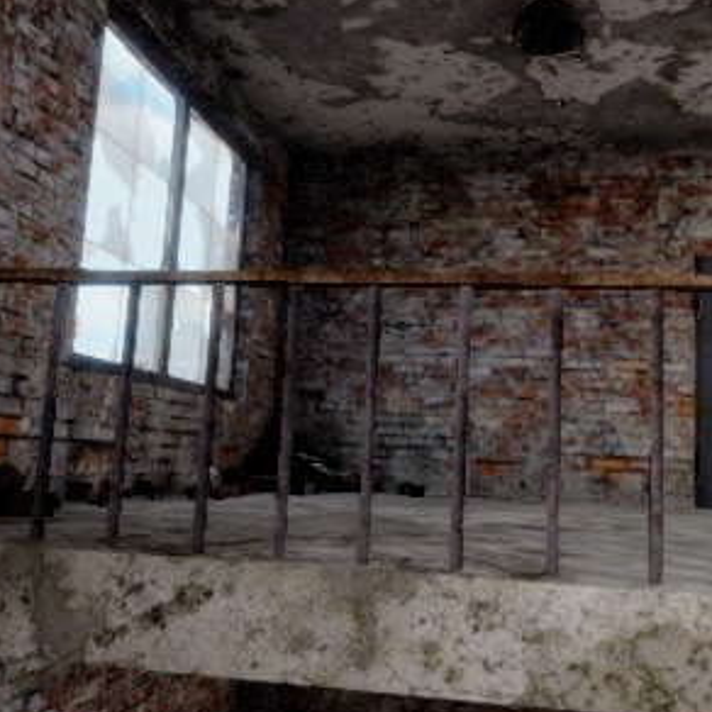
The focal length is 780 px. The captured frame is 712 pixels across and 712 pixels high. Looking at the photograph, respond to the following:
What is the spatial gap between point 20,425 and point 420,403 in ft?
12.9

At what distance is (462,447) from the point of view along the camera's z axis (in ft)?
6.99

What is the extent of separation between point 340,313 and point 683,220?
3.24 meters

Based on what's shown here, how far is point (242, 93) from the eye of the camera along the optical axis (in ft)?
21.2

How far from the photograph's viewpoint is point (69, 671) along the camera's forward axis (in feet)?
14.0

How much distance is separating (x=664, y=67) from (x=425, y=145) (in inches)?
91.7

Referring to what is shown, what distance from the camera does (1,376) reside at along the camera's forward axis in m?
3.69

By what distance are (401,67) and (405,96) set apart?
18.7 inches

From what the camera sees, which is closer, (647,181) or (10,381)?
(10,381)

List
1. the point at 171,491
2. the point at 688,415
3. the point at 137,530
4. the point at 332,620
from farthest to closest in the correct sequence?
the point at 688,415 > the point at 171,491 > the point at 137,530 > the point at 332,620

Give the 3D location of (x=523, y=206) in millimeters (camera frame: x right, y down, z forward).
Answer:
(1573, -1393, 7150)

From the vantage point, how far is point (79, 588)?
221cm

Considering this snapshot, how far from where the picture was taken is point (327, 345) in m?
7.38

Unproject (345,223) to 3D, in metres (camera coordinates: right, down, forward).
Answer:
(-0.08, -1.28, 7.51)

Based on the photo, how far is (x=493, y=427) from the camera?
693 cm

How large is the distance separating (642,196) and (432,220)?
1919mm

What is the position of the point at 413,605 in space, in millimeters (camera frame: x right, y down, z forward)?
(155, 644, 2006)

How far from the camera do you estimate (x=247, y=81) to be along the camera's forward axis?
626 centimetres

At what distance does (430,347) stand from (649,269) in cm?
209

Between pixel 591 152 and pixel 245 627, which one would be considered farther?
pixel 591 152

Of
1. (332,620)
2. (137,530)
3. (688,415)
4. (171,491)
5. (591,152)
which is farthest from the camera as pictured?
(591,152)

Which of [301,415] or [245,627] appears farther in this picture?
[301,415]

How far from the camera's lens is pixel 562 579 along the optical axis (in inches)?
79.6
